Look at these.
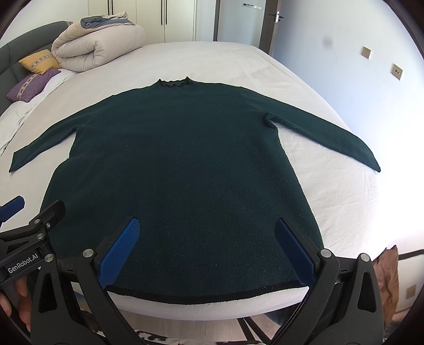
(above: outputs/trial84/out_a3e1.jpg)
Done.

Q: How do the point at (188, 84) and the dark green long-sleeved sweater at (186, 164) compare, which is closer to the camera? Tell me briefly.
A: The dark green long-sleeved sweater at (186, 164).
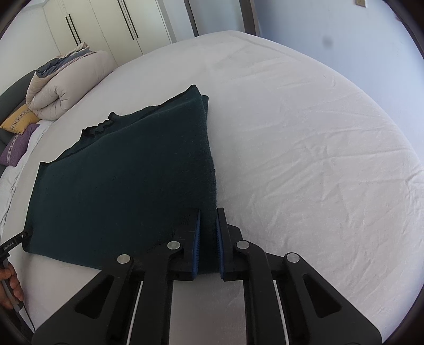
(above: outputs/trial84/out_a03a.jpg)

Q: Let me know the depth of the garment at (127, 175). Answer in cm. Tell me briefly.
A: Estimated at 17.7 cm.
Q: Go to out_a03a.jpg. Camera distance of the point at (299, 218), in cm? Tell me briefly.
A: About 12.1 cm from the camera.
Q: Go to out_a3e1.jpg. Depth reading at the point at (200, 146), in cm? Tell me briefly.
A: The camera is 36.0 cm from the point at (200, 146).
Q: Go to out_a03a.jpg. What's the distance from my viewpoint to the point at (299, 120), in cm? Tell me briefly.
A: 18.4 cm from the camera.
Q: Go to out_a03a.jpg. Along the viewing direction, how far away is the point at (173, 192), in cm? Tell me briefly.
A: It's roughly 15.3 cm from the lens.
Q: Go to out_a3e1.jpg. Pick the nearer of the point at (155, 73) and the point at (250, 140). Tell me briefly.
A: The point at (250, 140) is closer.
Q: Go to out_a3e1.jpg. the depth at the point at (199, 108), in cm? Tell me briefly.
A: It's 44.7 cm away.
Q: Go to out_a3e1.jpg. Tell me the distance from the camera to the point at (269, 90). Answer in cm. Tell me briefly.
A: Around 58.7 cm.
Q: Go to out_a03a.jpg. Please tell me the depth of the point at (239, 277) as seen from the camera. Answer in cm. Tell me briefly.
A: The depth is 6.7 cm.
